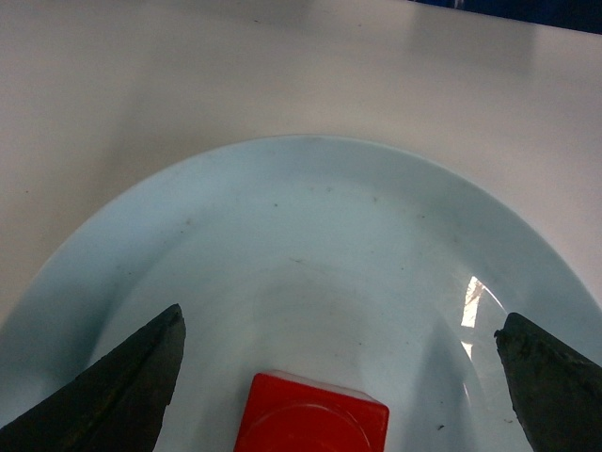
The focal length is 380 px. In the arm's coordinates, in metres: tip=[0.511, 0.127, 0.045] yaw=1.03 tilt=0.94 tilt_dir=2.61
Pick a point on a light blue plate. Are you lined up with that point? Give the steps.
Light blue plate: pixel (331, 259)
Spot straight below the gripper: (337, 331)
Offset right in the image ≈ -0.003 m
Offset up in the image ≈ 0.024 m
Image right, in the arm's axes = (cos(yaw), sin(yaw)) = (cos(1.03), sin(1.03)) = (0.515, 0.857)
Image up, in the arm's axes = (-sin(yaw), cos(yaw)) = (-0.857, 0.515)
Move = offset right × image right + offset up × image up = -0.003 × (0.515, 0.857) + 0.024 × (-0.857, 0.515) = (-0.022, 0.010) m
New position = tip + move = (0.511, 0.127) + (-0.022, 0.010) = (0.489, 0.137) m
Distance to move = √((-0.022)² + 0.010²) = 0.024 m
Lined up (within 0.02 m)? 0.024 ≥ 0.02, so no
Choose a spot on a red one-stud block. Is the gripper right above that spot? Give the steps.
Red one-stud block: pixel (293, 413)
Spot straight below the gripper: (337, 331)
Offset right in the image ≈ -0.013 m
Offset up in the image ≈ -0.024 m
Image right, in the arm's axes = (cos(yaw), sin(yaw)) = (cos(1.03), sin(1.03)) = (0.515, 0.857)
Image up, in the arm's axes = (-sin(yaw), cos(yaw)) = (-0.857, 0.515)
Move = offset right × image right + offset up × image up = -0.013 × (0.515, 0.857) + (-0.024) × (-0.857, 0.515) = (0.014, -0.024) m
New position = tip + move = (0.511, 0.127) + (0.014, -0.024) = (0.525, 0.103) m
Distance to move = √(0.014² + (-0.024)²) = 0.028 m
Lined up (within 0.02 m)? 0.028 ≥ 0.02, so no
